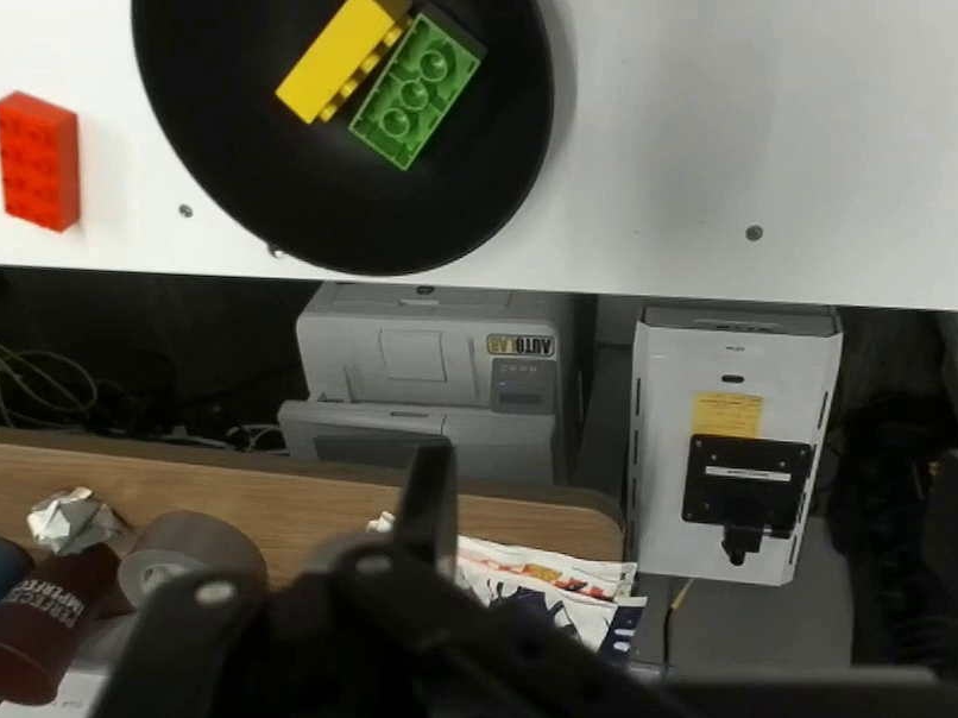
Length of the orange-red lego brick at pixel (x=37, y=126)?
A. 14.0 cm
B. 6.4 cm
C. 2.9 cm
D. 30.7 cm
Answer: B.
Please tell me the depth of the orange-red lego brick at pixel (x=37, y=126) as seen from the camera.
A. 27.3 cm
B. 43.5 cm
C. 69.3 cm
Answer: B.
